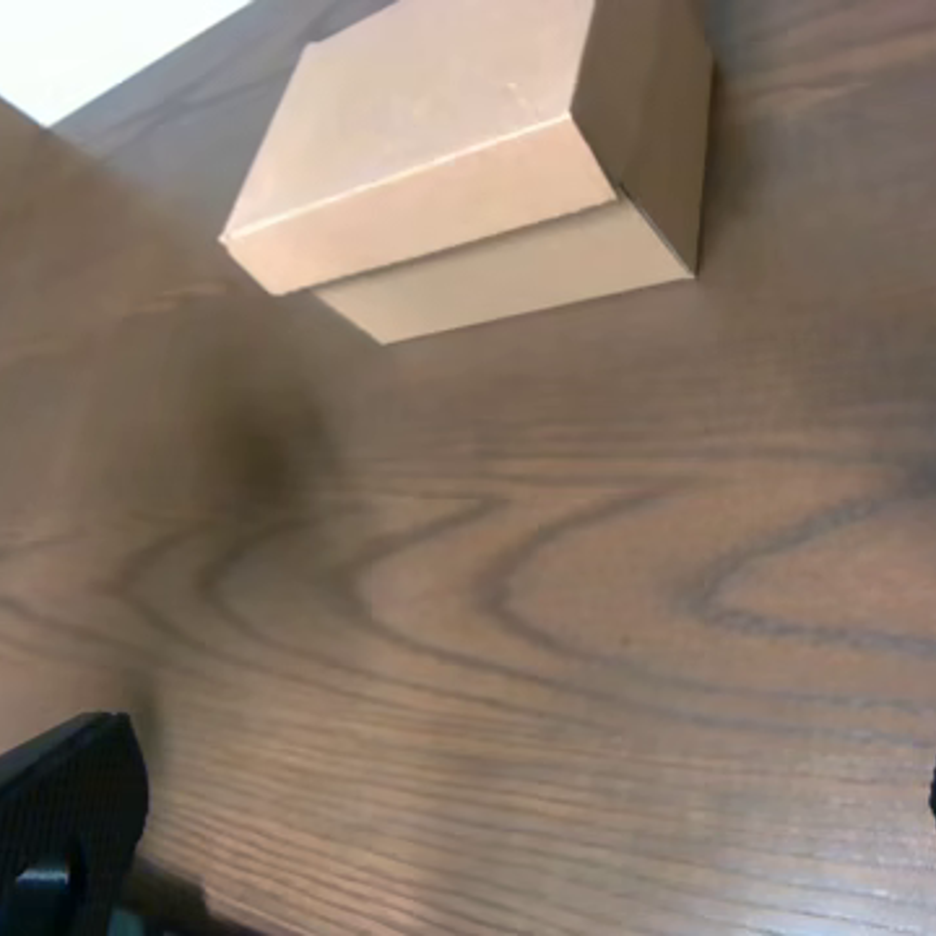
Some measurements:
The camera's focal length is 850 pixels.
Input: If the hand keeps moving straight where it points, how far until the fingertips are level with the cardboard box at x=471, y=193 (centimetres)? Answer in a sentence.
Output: The along-axis distance from the fingertips to the cardboard box at x=471, y=193 works out to 27 cm.
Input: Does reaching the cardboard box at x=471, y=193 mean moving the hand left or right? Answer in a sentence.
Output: The side of the gripper that the cardboard box at x=471, y=193 is on is the left.
